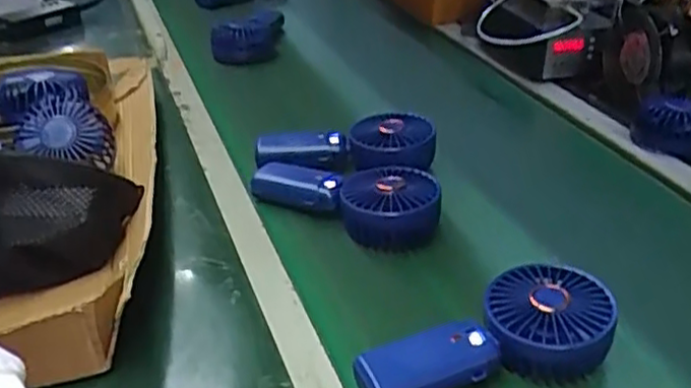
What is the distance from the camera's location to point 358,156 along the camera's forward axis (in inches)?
28.47

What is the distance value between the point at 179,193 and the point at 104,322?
0.664 ft

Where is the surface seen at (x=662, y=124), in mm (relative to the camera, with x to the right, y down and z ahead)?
(337, -74, 764)

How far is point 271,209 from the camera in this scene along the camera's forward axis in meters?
0.687

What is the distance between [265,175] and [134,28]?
405mm

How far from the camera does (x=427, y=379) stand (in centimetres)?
47.1

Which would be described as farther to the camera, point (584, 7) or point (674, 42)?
point (584, 7)

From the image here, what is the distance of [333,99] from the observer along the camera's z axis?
3.561 feet

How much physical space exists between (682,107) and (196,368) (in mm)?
592

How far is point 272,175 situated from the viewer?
0.686 metres

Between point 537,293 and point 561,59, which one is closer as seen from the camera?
point 537,293

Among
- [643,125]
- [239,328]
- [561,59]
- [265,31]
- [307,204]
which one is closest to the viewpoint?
[239,328]

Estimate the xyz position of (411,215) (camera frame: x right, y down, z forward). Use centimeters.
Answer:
(5.5, 1.8, 59.9)

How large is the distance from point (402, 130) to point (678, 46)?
345 mm

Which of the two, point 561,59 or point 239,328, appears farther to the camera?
point 561,59

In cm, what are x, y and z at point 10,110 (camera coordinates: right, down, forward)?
(-32.6, -8.2, 70.1)

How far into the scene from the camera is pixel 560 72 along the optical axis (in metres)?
0.926

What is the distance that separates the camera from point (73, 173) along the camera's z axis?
53.7 cm

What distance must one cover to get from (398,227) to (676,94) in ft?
1.384

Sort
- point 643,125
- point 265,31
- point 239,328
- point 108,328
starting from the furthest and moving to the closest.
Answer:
point 265,31 → point 643,125 → point 239,328 → point 108,328

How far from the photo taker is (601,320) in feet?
1.599

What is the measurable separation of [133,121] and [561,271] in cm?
47.1

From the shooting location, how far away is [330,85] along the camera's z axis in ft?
3.464
